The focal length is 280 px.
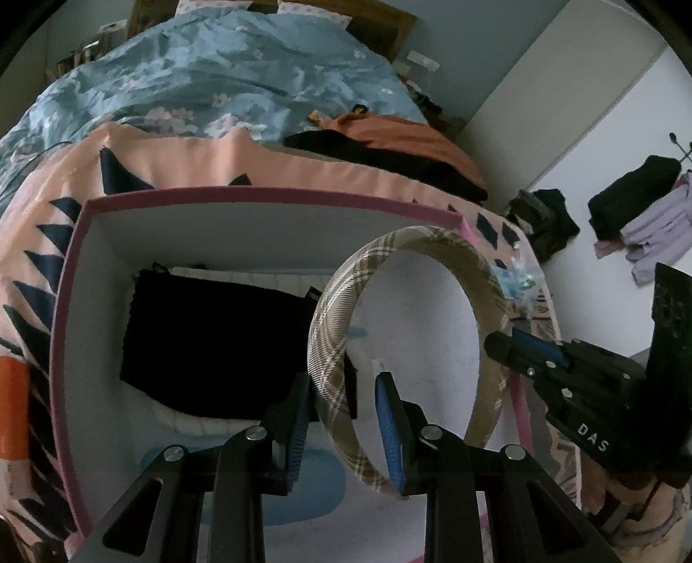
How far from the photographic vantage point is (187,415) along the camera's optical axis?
15.0 centimetres

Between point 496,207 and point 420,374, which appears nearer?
point 420,374

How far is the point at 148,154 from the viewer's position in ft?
0.837

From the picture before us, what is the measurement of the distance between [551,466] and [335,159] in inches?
21.33

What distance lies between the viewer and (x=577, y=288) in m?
1.062

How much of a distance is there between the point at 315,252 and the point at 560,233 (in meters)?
1.422

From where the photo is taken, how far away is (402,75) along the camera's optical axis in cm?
145.7

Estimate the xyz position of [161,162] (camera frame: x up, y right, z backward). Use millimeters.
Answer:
(147, -215, -256)

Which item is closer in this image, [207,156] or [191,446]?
[191,446]

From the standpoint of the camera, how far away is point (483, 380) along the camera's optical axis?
16.1 centimetres

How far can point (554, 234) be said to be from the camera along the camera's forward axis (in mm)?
1100

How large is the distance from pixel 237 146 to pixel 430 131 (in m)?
0.531

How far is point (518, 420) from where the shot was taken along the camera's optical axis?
157 mm

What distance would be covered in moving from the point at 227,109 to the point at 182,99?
115 millimetres

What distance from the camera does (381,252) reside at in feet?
0.382

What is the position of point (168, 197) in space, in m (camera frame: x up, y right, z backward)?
(0.051, -0.101, -0.133)

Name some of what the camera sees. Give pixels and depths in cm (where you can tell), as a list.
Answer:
- orange packet (5, 398)
- black cloth (218, 344): 16.9 cm
- beige plaid headband (435, 238): 13.5 cm

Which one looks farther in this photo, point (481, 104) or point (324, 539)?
point (481, 104)
